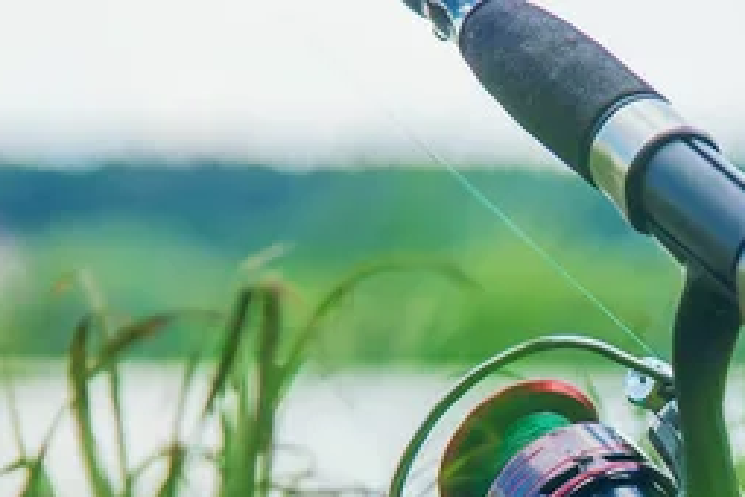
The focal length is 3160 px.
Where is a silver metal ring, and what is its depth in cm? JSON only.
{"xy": [632, 144], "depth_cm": 69.8}
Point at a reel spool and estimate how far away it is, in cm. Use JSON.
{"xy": [556, 495], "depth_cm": 77.1}
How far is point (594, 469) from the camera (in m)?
0.777
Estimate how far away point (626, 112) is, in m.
0.707
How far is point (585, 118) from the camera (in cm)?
71.5
